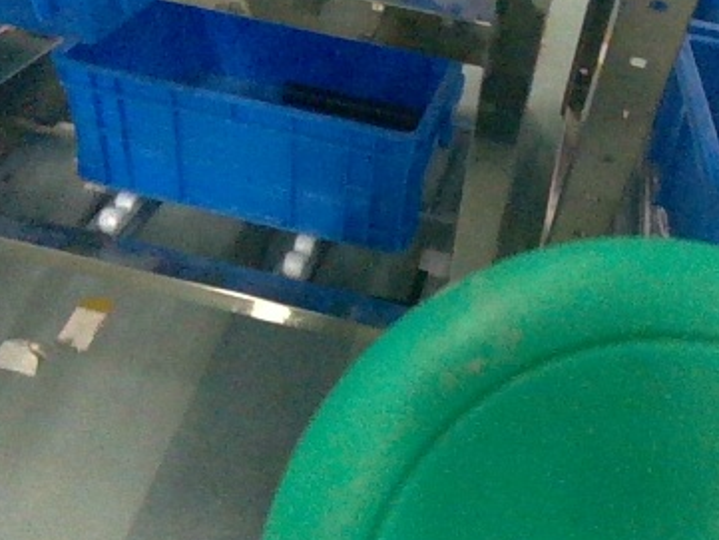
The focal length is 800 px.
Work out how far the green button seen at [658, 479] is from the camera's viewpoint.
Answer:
Close to 8.9 cm.
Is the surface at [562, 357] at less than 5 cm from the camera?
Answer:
no
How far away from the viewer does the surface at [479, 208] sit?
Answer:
It's about 70.1 cm away.
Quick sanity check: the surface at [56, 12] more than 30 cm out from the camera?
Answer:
yes
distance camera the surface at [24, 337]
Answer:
Roughly 123.0 cm from the viewpoint.
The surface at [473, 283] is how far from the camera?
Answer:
9.3 cm from the camera.
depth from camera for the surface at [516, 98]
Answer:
I'd say 59.3 cm.
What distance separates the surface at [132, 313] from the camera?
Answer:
Approximately 125.7 cm.
